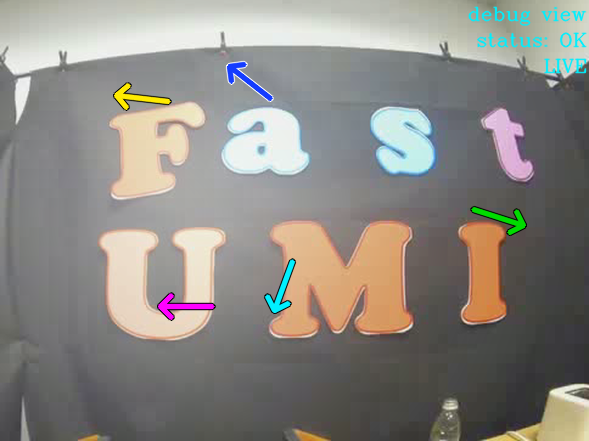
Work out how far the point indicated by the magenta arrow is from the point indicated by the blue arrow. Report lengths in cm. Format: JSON {"estimate_cm": 94.9}
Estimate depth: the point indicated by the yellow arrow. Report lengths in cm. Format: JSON {"estimate_cm": 120.1}
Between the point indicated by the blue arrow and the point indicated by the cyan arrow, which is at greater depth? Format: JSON {"estimate": "point indicated by the blue arrow"}
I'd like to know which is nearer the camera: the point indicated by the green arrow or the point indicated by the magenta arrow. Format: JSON {"estimate": "point indicated by the magenta arrow"}
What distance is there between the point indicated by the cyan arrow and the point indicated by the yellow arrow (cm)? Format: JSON {"estimate_cm": 97.9}
